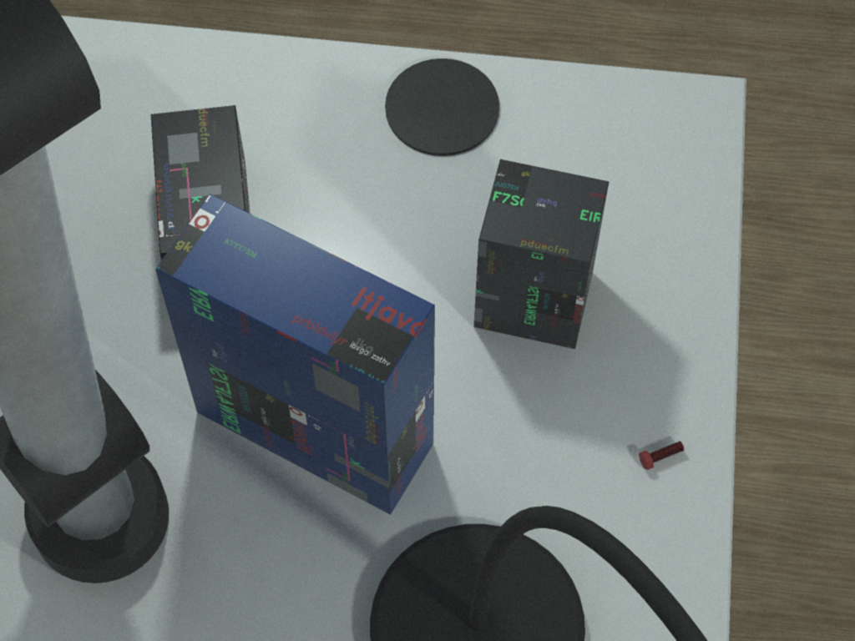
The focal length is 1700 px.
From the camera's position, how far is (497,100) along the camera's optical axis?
1353mm

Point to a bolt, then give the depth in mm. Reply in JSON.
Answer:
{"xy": [660, 454], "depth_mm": 1208}

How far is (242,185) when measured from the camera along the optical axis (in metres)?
1.232

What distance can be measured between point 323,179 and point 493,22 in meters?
1.050

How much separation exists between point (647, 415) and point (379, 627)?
0.253 metres

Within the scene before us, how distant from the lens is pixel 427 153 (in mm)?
1333

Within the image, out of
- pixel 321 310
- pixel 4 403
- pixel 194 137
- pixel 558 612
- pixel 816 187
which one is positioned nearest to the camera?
pixel 4 403

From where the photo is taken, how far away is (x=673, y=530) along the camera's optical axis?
1.191 m

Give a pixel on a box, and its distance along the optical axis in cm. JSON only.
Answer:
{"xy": [538, 253], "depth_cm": 114.5}

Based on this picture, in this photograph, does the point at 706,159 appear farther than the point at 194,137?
Yes

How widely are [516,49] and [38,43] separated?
1.743m

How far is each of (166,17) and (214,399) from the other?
124.2 centimetres

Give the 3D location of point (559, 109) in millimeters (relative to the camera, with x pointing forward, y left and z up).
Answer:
(1354, -105, 168)

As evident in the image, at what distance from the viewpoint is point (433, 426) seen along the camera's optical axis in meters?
1.192

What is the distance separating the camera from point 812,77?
2.275m

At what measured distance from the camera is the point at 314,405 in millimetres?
1093

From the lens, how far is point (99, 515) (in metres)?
1.119

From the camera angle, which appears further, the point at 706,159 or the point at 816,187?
the point at 816,187

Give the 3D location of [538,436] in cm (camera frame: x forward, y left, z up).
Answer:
(122.4, -8.0, -8.3)
